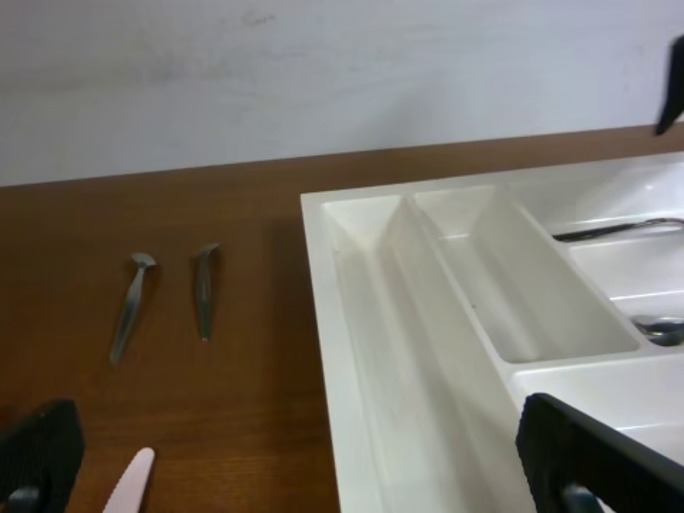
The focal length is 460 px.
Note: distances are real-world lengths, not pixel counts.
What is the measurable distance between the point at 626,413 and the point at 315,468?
175mm

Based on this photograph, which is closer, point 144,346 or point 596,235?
point 144,346

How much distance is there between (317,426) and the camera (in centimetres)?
27.8

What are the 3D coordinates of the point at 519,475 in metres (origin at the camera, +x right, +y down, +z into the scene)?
(0.090, 0.112, 0.242)

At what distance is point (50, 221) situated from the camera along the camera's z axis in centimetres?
50.1

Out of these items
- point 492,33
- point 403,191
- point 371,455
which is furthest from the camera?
point 492,33

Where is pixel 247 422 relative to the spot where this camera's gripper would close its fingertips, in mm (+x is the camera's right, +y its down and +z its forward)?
(-50, 69, 187)

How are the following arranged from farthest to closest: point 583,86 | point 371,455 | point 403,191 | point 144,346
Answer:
point 583,86, point 403,191, point 144,346, point 371,455

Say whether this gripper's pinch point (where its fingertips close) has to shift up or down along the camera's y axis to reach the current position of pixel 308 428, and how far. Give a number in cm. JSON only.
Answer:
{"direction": "down", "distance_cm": 7.0}

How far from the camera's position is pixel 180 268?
0.416 m

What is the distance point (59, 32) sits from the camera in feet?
1.652

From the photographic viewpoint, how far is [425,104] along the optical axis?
59.4 centimetres

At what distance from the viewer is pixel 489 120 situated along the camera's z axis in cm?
61.3

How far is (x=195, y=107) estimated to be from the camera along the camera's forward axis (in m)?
0.563

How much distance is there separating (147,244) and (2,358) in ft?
0.540

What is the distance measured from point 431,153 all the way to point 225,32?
28.7 cm

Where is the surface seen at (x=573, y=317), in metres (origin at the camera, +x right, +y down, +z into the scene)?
(0.150, 0.040, 0.313)

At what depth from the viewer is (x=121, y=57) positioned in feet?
1.723

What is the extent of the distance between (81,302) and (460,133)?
0.490 m

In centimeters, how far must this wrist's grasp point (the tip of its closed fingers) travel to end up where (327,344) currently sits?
17.3

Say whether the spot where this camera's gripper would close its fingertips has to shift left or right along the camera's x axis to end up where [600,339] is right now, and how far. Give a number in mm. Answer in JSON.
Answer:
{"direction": "right", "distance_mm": 163}

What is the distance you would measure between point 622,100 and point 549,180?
0.979 ft

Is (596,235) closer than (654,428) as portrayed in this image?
No

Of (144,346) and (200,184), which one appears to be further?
(200,184)

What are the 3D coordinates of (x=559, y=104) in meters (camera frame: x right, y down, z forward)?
(0.275, -0.194, 0.612)

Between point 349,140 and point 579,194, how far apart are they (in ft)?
0.934

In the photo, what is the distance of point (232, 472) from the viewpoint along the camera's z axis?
0.255m
